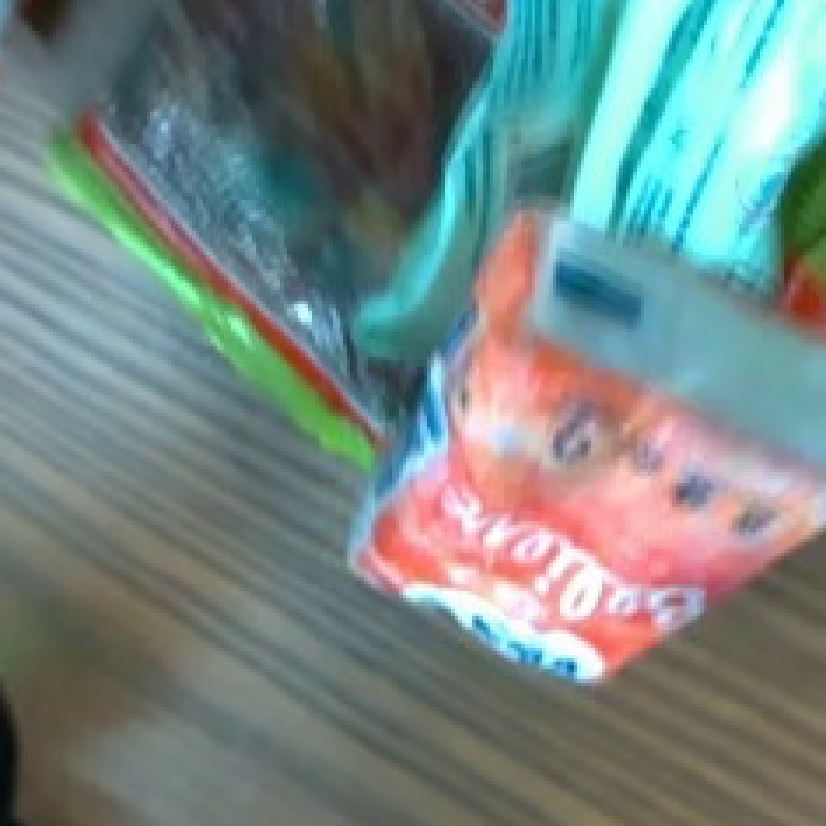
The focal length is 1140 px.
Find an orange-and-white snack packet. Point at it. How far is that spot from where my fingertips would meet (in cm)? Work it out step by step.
Where the fingertips would meet: pixel (525, 739), depth ≈ 9.5 cm
Orange-and-white snack packet: pixel (628, 453), depth ≈ 13.5 cm
Ahead = object depth - fingertip depth = 13.5 - 9.5 = 4.0 cm
Right of the fingertips ≈ 1.2 cm
Down from the fingertips ≈ -1.9 cm
Straight-line distance = √(ahead² + right² + down²) = √(4.0² + 1.2² + (-1.9)²) = 4.6 cm
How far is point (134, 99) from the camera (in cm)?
20.7
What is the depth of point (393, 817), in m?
0.281
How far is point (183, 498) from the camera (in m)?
0.270
